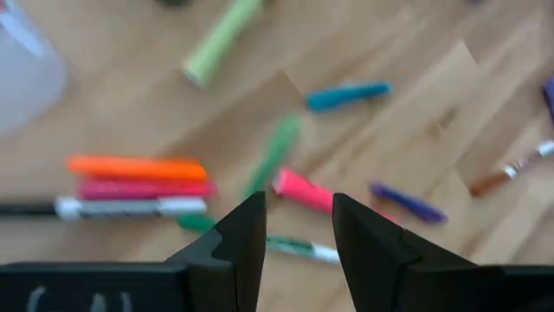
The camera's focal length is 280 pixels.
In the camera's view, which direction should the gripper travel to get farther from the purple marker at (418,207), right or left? Left.
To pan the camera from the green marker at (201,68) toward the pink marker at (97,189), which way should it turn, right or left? Left.
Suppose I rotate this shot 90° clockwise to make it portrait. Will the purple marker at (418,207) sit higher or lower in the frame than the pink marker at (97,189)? Lower.
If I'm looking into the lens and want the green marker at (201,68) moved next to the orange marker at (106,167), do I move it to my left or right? Right.
